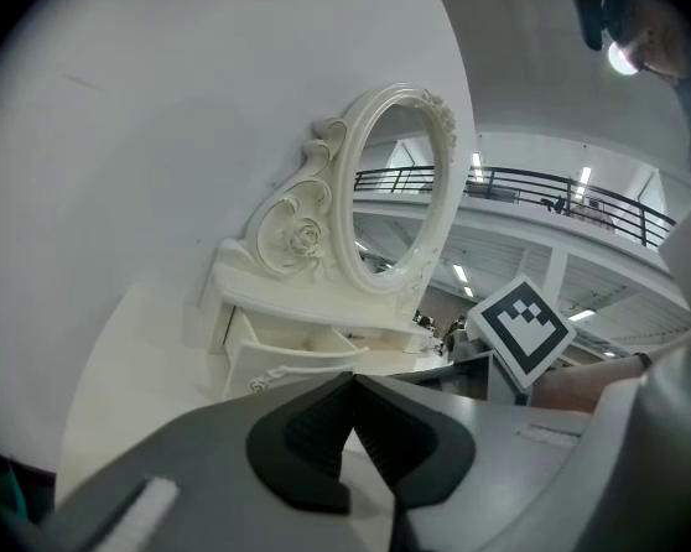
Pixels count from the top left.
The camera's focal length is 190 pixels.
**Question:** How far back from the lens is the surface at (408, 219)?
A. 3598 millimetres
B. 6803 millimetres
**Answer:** A

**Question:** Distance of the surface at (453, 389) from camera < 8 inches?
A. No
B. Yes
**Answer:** B

